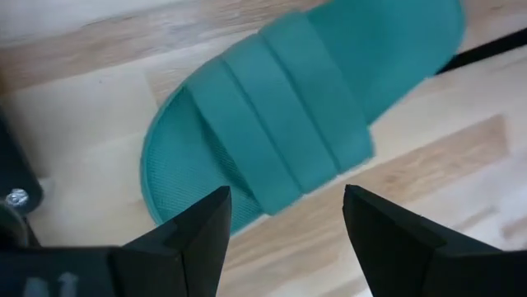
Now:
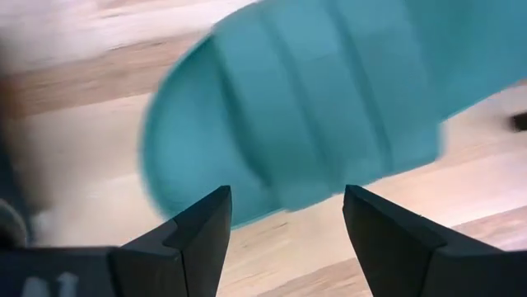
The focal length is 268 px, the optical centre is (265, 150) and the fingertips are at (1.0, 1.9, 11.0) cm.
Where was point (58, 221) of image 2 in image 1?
[57, 186]
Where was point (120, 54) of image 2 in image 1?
[96, 29]
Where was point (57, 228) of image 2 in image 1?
[57, 193]
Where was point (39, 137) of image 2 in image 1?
[27, 110]
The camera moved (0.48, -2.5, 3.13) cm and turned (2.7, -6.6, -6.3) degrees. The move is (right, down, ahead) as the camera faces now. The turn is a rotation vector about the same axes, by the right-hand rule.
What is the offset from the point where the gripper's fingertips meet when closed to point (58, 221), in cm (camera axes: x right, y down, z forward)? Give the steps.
Match in image 1: (57, 186)
Lens distortion: small
With the camera's turn undone = (57, 186) rotated by (-2.7, 6.6, 6.3) degrees = (99, 176)
Shift in y = 176 − 221 = -45 px
Pixels from centre = 176 − 150 = 26 px
Depth = (focal length × move down − pixels from centre × move ahead) ÷ shift = (268 × (-2.5) − 26 × 3.13) ÷ (-45) = (-670 − 81.38) ÷ (-45) = -751.38 ÷ (-45) = 16.7 cm
Right of the camera ≈ -13.1 cm
Down from the camera ≈ 4.5 cm
From the fingertips = (right, down, depth) − fingertips = (-13.1, 4.5, 16.7) − (1.0, 1.9, 11.0) = (-14.1, 2.6, 5.7) cm
Between the fingers? no
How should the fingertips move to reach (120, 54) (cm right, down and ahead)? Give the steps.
Match in image 1: (96, 29)
Lens distortion: small
With the camera's turn undone = (96, 29) rotated by (-2.7, 6.6, 6.3) degrees = (151, 36)
Shift in x = 151 − 120 = 31 px
Pixels from centre = 151 − 265 = -114 px
Depth = (focal length × move right − pixels from centre × move ahead) ÷ shift = (268 × 0.48 − (-114) × 3.13) ÷ 31 = (128.64 − (-356.82)) ÷ 31 = 485.46 ÷ 31 = 15.7 cm
Right of the camera = (x − centre x) × depth ÷ focal length = (120 − 265) × 15.7 ÷ 268 = -8.5 cm
Down from the camera = (y − centre y) × depth ÷ focal length = (54 − 150) × 15.7 ÷ 268 = -5.6 cm
From the fingertips = (right, down, depth) − fingertips = (-8.5, -5.6, 15.7) − (1.0, 1.9, 11.0) = (-9.5, -7.5, 4.7) cm
Between the fingers? no
